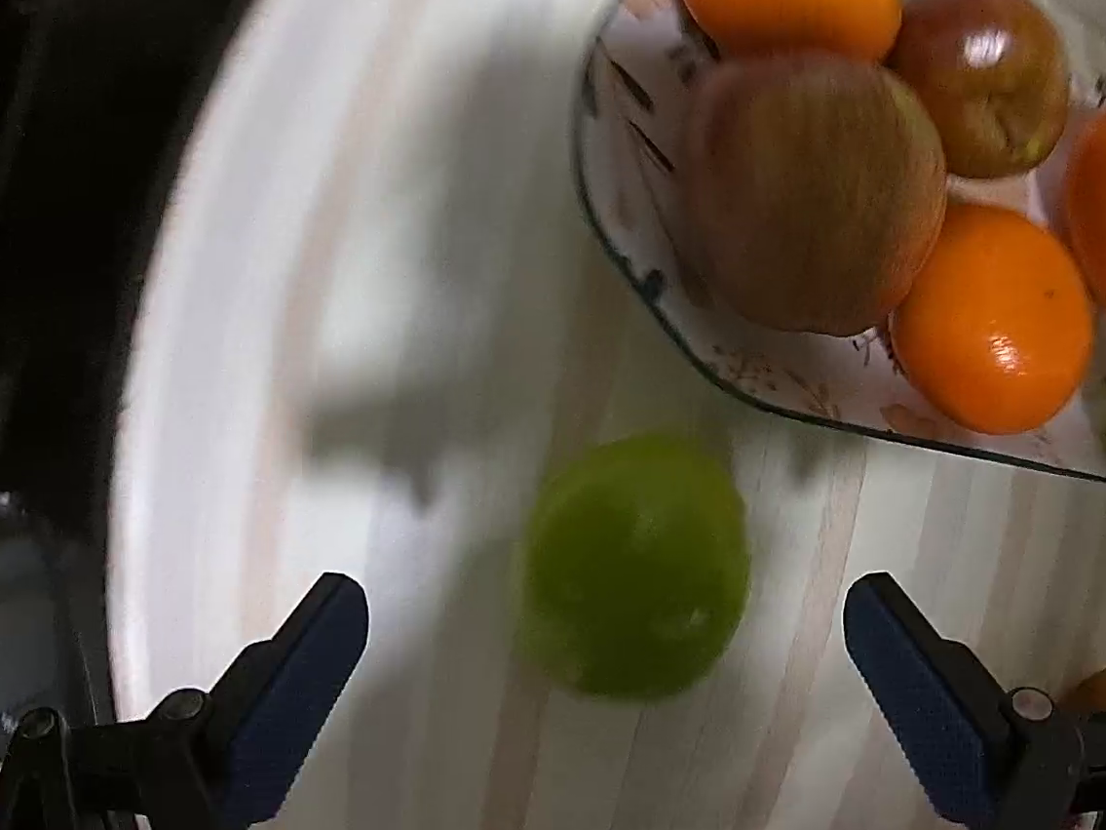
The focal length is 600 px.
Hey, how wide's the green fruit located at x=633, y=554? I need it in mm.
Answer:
47
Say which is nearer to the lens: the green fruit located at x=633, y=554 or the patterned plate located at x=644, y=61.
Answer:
green fruit
